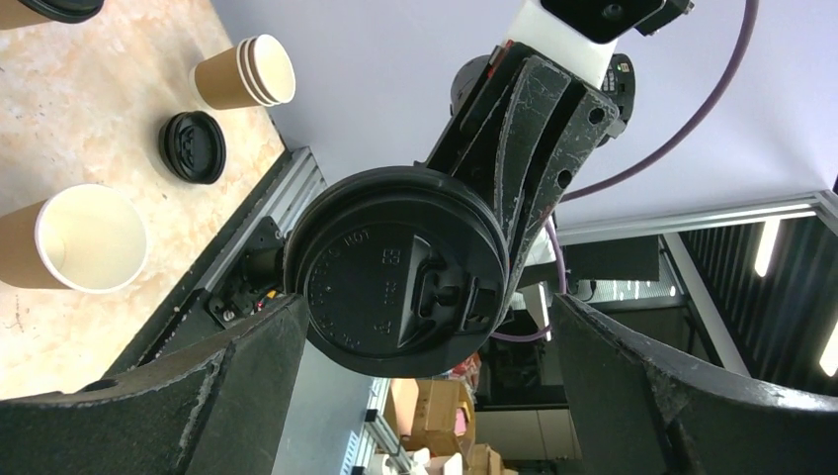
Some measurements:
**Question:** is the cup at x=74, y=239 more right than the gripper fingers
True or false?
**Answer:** False.

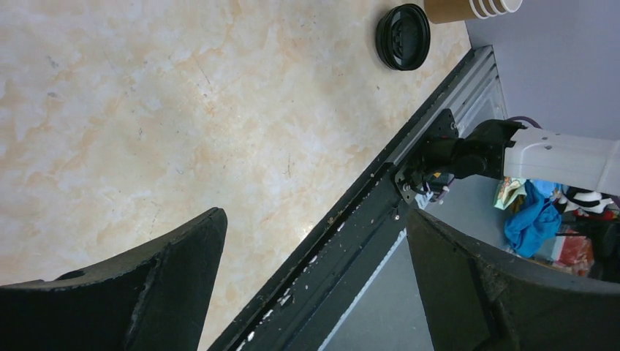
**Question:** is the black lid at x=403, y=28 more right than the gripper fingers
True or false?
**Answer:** True.

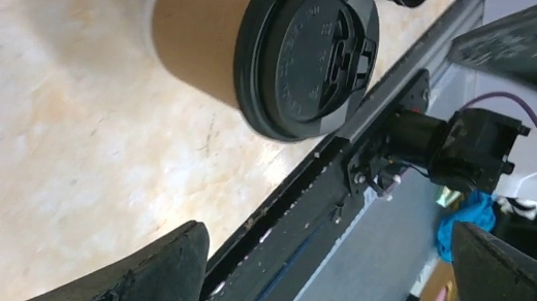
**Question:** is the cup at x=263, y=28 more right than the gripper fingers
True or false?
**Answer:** False.

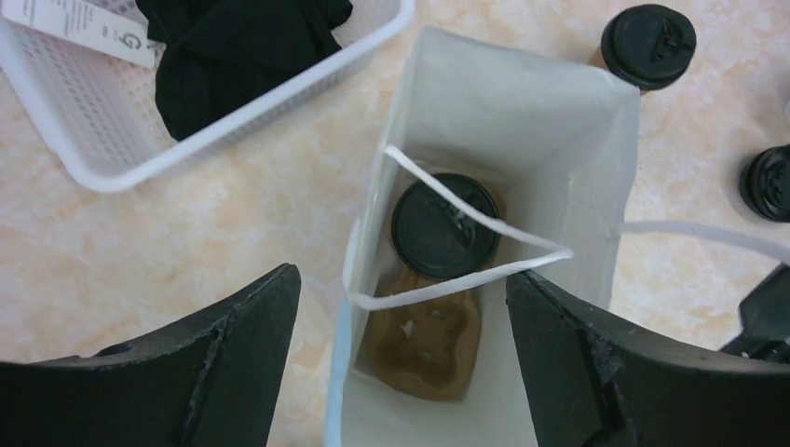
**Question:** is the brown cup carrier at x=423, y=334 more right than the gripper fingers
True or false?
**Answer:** True.

